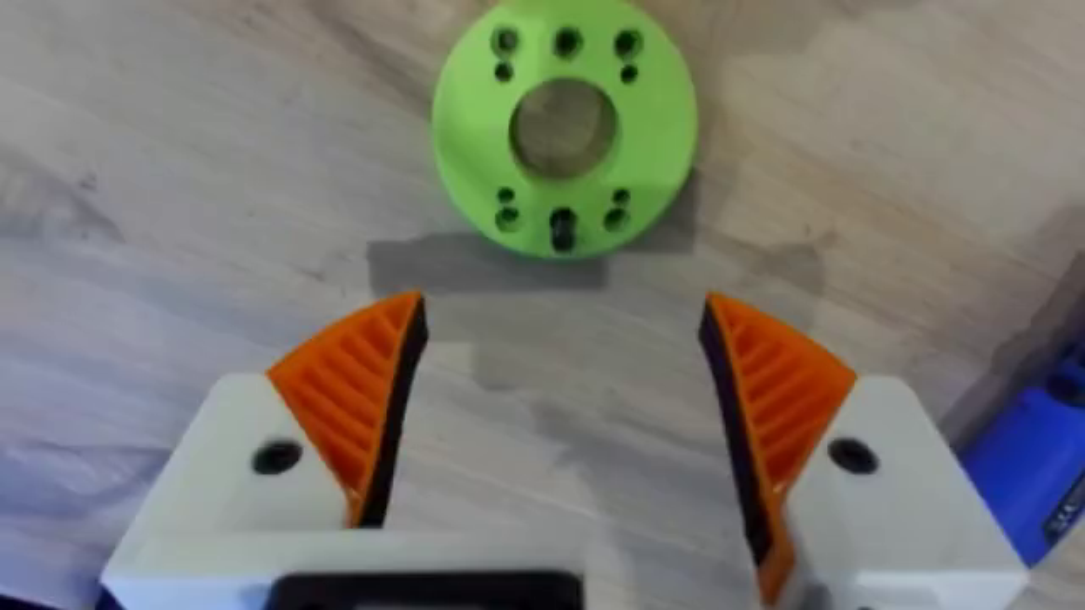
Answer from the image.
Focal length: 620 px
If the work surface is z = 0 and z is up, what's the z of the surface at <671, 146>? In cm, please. 2.1
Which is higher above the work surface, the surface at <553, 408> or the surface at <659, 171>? surface at <659, 171>
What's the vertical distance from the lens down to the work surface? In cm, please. 23.1
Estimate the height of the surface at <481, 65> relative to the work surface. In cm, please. 2.2
